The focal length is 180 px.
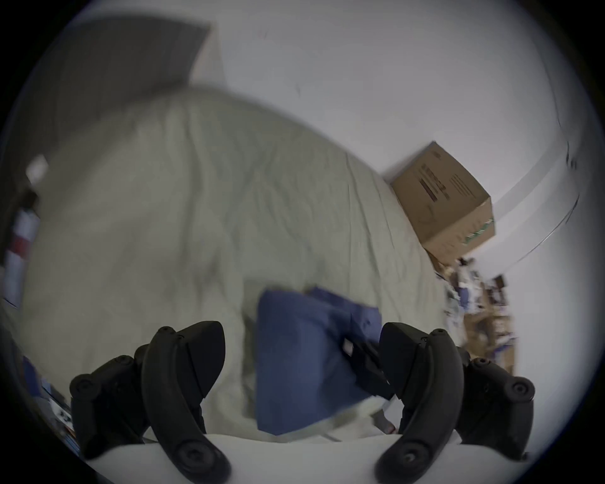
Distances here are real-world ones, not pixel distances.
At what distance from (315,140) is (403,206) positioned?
0.721 metres

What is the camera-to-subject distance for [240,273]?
23.0cm

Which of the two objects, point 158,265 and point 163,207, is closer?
point 158,265

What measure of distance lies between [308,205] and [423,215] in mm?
869

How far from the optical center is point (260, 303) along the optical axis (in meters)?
0.216

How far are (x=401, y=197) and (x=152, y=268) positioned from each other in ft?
4.310

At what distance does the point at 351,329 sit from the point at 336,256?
0.510 ft

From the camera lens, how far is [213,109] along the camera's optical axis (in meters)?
0.459

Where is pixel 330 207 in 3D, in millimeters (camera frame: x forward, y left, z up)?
(460, -73, 93)

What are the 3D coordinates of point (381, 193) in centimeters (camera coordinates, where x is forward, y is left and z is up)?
(86.4, -41.6, 25.8)

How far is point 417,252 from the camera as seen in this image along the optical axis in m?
0.726

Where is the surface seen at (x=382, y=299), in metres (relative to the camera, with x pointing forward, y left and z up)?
(0.378, -0.184, -0.133)

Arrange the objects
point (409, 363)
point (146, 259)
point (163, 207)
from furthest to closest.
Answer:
point (163, 207) > point (146, 259) > point (409, 363)

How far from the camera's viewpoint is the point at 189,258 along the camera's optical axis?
0.651 feet

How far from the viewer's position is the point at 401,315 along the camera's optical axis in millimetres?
394

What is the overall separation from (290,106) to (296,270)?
945 millimetres

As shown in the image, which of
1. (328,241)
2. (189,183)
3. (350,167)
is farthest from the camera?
(350,167)

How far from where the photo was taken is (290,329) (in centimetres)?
20.1

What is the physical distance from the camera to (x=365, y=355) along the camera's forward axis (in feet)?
0.702

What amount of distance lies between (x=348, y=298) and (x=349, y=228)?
0.200 m

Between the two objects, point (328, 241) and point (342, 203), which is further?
point (342, 203)

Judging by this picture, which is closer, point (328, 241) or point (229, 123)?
point (328, 241)

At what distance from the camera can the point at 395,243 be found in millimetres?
600
